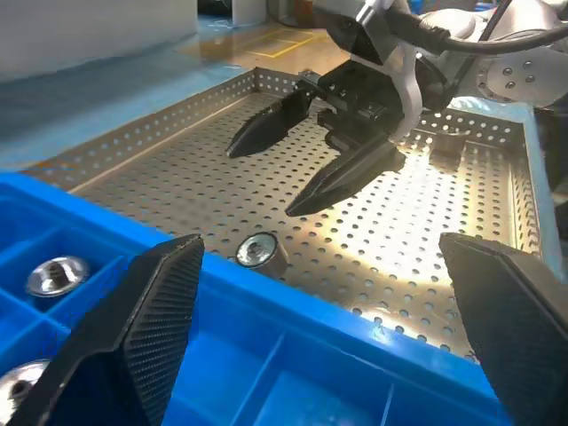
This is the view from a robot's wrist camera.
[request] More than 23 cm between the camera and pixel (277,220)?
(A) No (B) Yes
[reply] (B) Yes
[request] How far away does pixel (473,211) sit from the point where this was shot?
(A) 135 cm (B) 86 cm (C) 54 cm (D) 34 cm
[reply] (D) 34 cm
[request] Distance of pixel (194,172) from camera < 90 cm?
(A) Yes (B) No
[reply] (A) Yes
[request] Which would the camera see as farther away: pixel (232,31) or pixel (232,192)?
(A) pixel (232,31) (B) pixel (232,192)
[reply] (A) pixel (232,31)
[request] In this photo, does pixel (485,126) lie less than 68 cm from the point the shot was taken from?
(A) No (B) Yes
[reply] (B) Yes
